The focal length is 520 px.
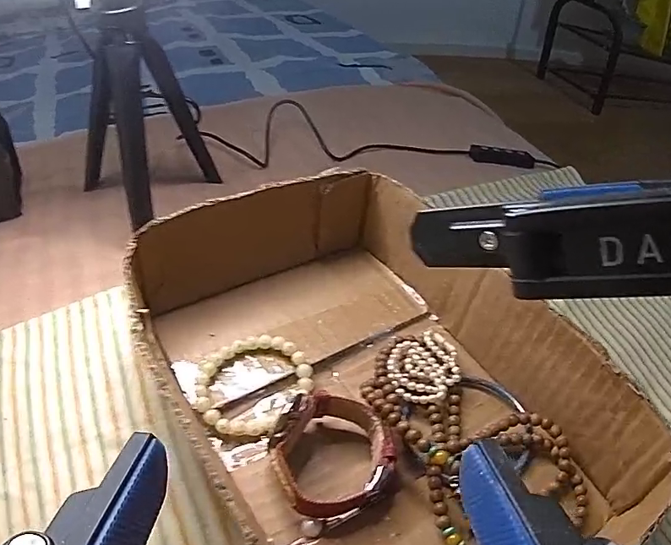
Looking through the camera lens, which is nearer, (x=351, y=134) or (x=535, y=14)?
(x=351, y=134)

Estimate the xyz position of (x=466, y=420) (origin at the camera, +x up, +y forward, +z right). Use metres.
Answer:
(-0.076, 0.258, 0.069)

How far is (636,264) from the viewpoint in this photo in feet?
0.305

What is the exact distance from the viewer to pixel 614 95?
1777 mm

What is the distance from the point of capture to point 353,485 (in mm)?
225

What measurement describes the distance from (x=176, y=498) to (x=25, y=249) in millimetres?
236

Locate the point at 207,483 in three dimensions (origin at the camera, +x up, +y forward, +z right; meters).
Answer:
(-0.097, 0.221, -0.058)

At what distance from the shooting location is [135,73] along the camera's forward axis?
30.0cm

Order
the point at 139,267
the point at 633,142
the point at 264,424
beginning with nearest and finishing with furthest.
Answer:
the point at 264,424, the point at 139,267, the point at 633,142

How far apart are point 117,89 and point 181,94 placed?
6.4 centimetres

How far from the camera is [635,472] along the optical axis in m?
0.205

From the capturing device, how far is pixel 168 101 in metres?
0.355

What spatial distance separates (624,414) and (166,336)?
24.1cm

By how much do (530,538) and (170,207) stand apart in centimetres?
36.8

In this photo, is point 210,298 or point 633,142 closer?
point 210,298

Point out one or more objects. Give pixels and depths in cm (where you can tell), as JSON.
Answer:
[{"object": "open cardboard box", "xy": [628, 401], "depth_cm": 21.0}, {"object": "long brown bead strand", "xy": [544, 443]}, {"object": "black tripod", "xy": [127, 101], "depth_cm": 30.3}, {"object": "pale bead bracelet", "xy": [252, 389]}, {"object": "red leather watch", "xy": [340, 464], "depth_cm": 23.3}, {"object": "white pearl strand", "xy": [419, 368]}]

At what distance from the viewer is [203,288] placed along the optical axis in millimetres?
300

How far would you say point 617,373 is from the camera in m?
0.214
